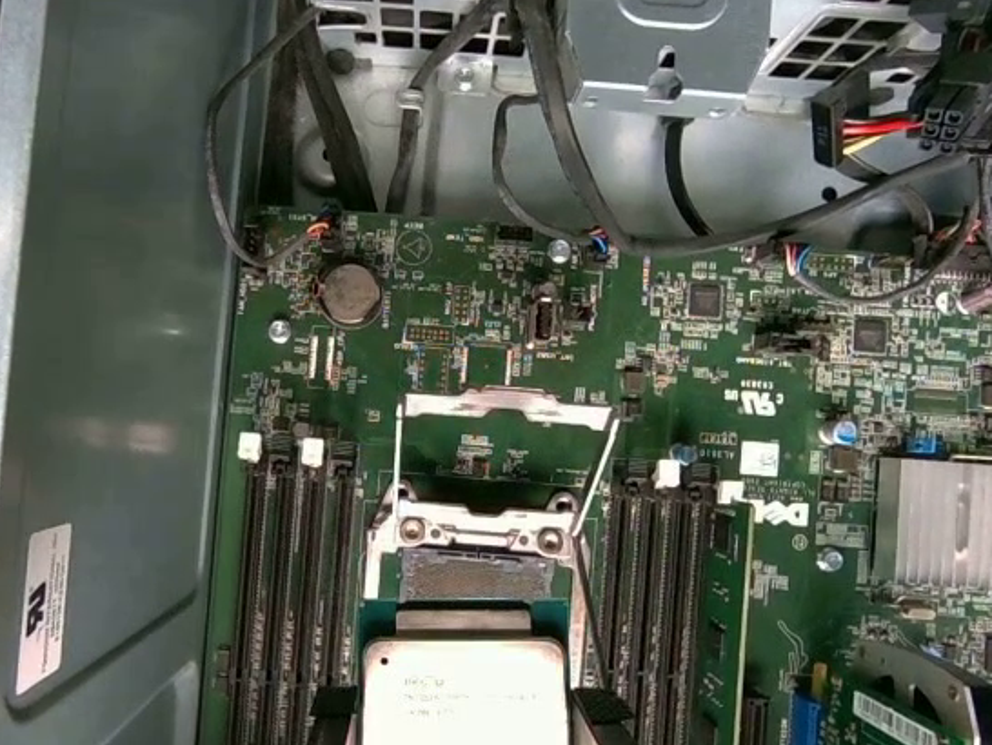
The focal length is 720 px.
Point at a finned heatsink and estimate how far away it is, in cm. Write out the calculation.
Location: (934, 520)
Edges: (930, 585), (937, 460)
Span in the image = sqrt((937 - 930)^2 + (585 - 460)^2) = 125 px
True span: about 4.1 cm
Depth = focal length * true span / span in the image = 720 * 4.1 / 125 = 23.6 cm
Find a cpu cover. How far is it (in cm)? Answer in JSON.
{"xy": [505, 402], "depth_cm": 24.3}
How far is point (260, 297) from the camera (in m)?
0.251
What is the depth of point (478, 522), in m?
0.237
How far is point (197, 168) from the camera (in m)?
0.208
